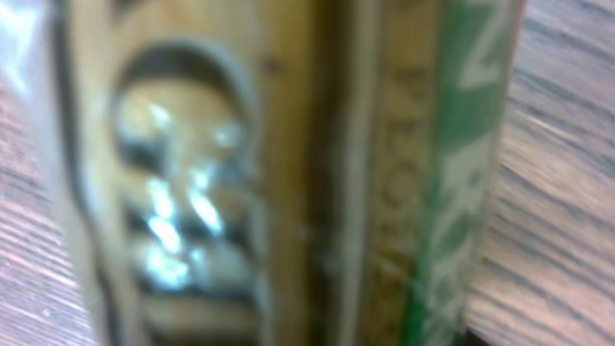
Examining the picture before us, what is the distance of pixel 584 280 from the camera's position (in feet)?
0.303

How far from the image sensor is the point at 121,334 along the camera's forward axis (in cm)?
11.6

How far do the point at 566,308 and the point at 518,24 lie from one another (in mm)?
79

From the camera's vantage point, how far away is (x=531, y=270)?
0.093 m

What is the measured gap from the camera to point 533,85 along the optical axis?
2.91 inches

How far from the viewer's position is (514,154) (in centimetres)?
8.0

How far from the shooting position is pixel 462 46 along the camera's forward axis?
0.223ft

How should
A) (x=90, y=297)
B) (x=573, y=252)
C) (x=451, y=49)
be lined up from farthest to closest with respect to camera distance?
(x=90, y=297), (x=573, y=252), (x=451, y=49)

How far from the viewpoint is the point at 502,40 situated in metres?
0.069

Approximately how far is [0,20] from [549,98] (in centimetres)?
12.3

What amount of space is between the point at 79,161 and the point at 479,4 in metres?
0.097

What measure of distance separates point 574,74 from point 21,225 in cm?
15.1

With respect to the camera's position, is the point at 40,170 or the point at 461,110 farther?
the point at 40,170

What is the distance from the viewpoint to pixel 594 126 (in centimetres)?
7.6

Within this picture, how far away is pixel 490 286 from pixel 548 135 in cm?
4.4

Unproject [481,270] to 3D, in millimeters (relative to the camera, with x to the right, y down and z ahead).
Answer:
(47, 26, 94)

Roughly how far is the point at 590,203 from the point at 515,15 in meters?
0.050

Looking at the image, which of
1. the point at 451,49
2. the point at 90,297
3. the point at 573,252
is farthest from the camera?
the point at 90,297

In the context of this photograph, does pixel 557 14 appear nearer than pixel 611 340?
Yes

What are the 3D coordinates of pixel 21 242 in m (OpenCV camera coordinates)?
(-0.089, 0.022, 0.106)

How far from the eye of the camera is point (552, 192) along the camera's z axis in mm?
83

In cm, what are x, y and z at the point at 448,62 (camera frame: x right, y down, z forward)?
(2.9, -2.2, 6.9)

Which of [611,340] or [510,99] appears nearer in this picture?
[510,99]
